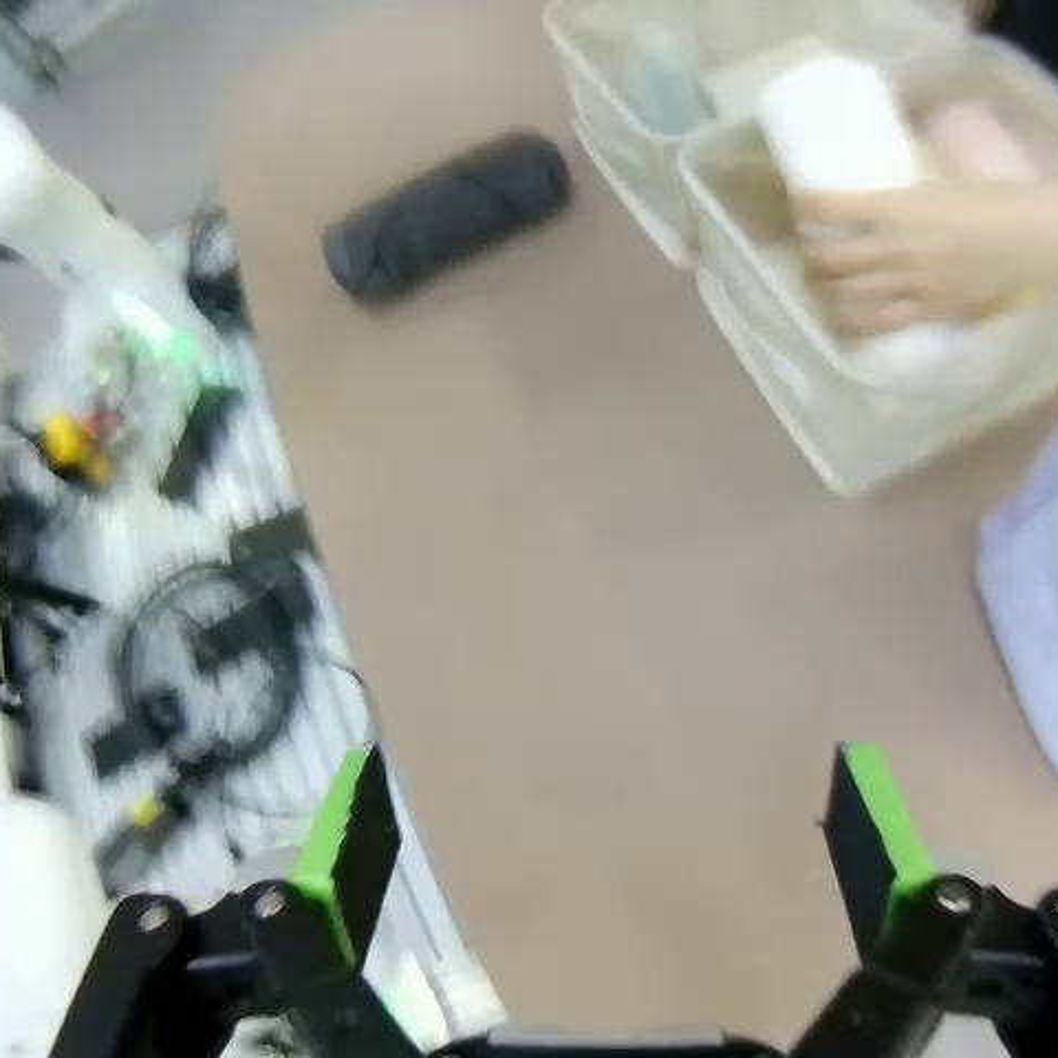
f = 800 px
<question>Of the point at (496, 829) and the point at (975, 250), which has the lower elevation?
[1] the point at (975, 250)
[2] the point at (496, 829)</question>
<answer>[2]</answer>
